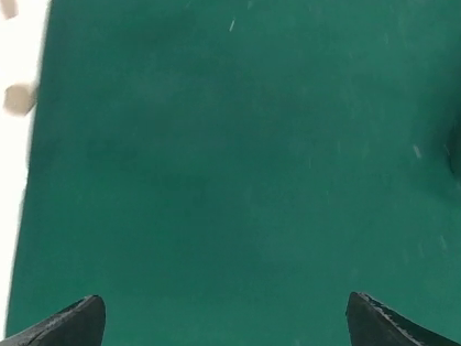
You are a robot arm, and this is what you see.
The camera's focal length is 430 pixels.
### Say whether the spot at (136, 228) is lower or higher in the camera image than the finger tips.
higher

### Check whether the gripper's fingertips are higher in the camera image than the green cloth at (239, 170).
no

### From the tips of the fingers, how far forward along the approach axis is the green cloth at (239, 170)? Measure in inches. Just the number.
3.3

